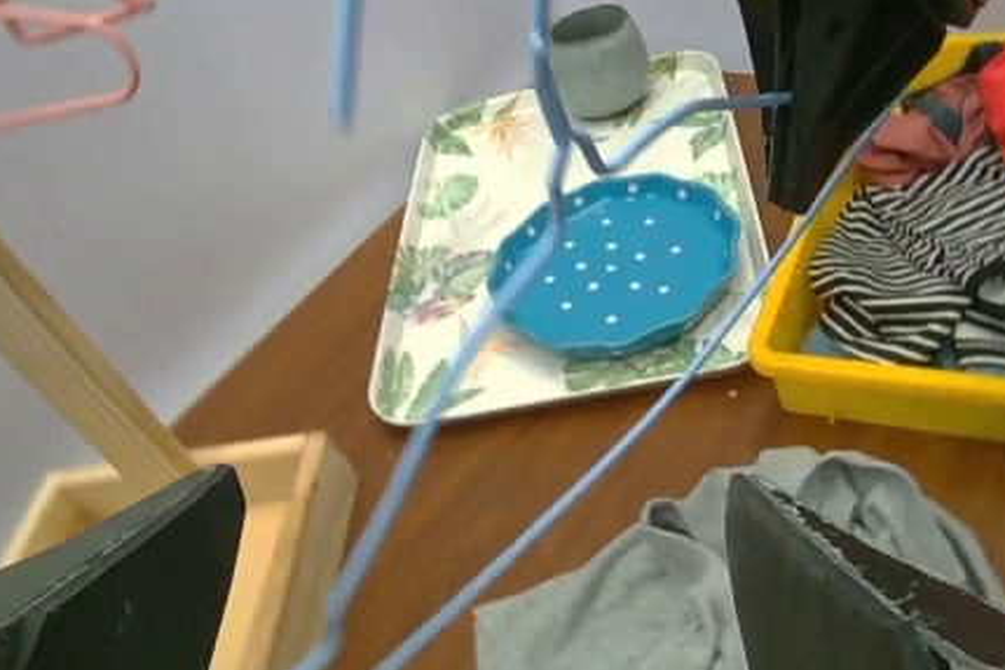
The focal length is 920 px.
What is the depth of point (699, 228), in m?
0.71
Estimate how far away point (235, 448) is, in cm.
63.4
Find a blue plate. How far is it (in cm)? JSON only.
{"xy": [643, 263], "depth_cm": 70.2}
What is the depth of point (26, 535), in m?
0.64
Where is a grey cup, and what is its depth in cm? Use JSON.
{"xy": [600, 64], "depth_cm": 84.2}
